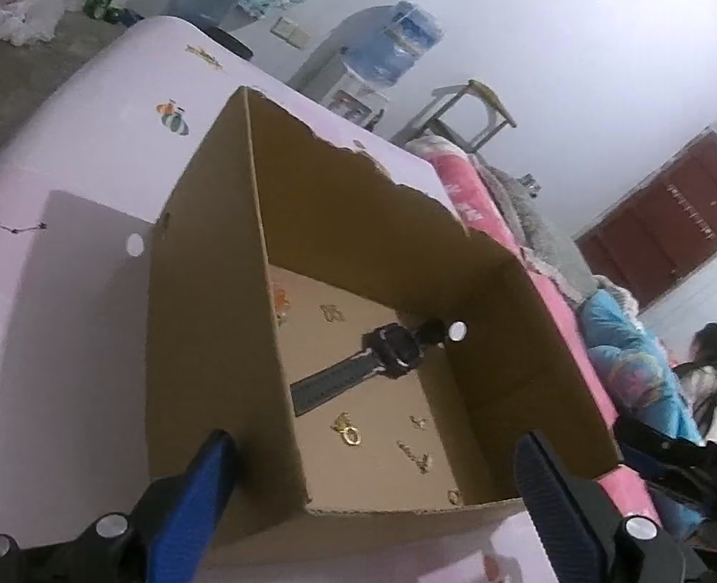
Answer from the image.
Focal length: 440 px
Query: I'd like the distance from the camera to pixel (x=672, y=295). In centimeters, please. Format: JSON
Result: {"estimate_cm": 232.2}
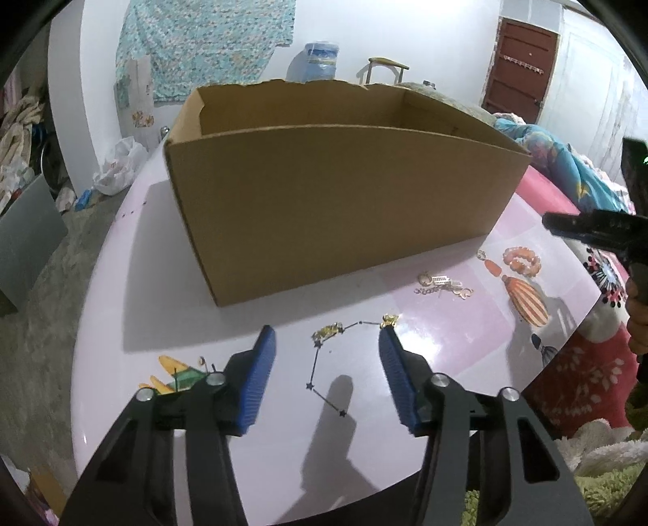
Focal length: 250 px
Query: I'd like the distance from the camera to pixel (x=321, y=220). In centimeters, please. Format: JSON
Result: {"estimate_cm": 13.2}
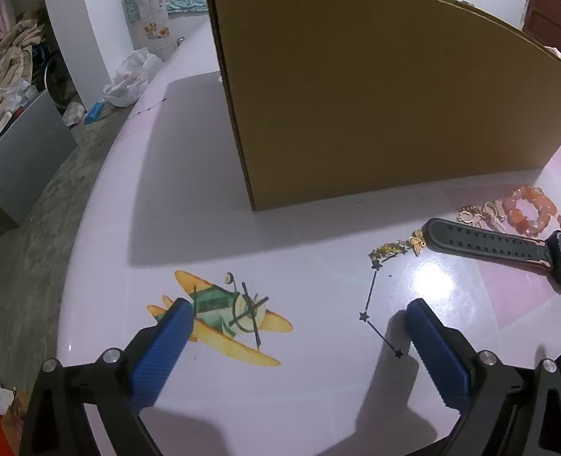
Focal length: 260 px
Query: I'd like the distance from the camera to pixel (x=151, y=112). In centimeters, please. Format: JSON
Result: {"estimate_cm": 21.4}
